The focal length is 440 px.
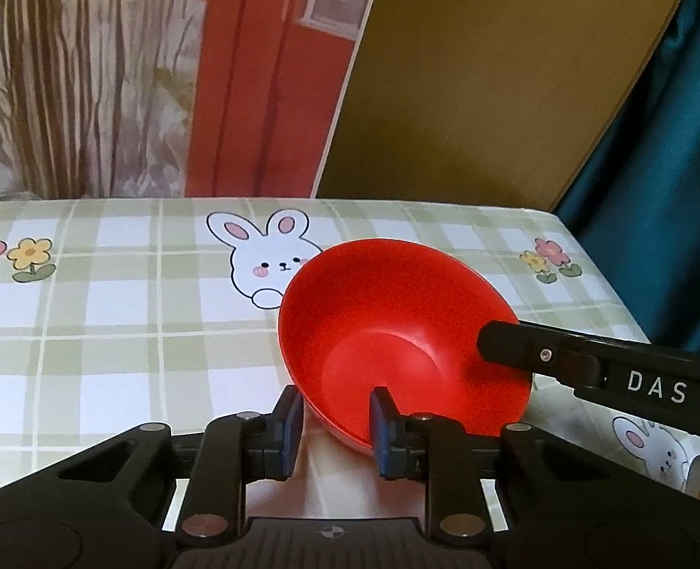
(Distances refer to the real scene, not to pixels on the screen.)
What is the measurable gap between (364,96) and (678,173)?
32.0cm

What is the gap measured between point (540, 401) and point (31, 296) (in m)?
0.28

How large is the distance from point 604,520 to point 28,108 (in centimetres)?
32.1

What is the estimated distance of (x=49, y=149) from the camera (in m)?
0.23

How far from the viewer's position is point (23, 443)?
130 mm

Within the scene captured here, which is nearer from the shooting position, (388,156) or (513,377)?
(513,377)

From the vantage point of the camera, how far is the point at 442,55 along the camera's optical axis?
0.877 ft

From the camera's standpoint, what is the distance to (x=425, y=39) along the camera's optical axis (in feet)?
0.84

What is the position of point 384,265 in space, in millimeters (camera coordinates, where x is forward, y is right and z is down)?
(216, 17, -10)

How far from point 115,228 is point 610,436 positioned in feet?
1.07

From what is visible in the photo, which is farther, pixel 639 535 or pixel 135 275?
pixel 135 275

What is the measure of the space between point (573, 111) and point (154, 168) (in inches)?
14.02

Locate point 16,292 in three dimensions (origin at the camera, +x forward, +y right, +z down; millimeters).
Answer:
(175, -169, 3)

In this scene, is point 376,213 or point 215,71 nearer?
point 215,71

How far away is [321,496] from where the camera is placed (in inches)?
6.32

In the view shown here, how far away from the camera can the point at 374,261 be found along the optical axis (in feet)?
0.70

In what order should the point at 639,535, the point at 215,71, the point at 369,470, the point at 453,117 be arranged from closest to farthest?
the point at 639,535
the point at 369,470
the point at 215,71
the point at 453,117

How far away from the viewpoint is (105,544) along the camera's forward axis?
1.90 inches

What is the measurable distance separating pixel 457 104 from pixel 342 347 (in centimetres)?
20.6

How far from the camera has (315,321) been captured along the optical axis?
7.92 inches

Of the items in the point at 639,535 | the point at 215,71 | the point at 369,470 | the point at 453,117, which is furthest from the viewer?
the point at 453,117

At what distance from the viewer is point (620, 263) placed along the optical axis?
1.324ft

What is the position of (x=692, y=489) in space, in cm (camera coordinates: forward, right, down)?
(20.3, 23.3, 13.6)
